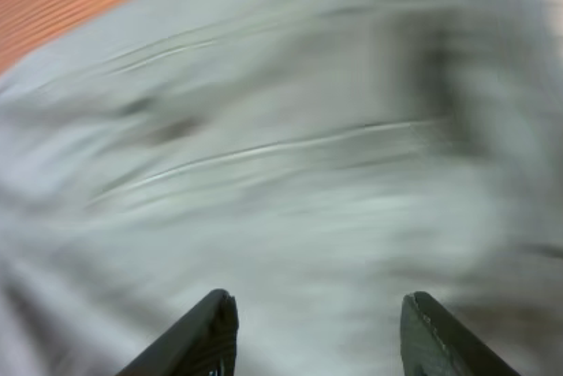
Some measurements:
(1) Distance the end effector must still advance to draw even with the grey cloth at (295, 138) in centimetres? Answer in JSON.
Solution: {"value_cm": 10.7}
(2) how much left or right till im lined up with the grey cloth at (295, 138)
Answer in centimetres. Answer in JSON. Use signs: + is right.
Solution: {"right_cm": -1.0}
